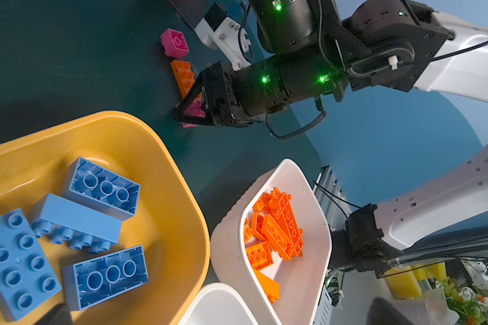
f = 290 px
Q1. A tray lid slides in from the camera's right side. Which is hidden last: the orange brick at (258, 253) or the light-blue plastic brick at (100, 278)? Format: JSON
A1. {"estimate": "the light-blue plastic brick"}

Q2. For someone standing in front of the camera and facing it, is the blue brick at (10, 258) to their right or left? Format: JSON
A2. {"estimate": "right"}

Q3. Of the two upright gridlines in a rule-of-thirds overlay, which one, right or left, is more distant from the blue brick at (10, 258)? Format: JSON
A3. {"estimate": "right"}

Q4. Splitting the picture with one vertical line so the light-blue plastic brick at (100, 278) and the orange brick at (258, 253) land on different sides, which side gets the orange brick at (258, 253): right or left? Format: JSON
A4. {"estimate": "right"}

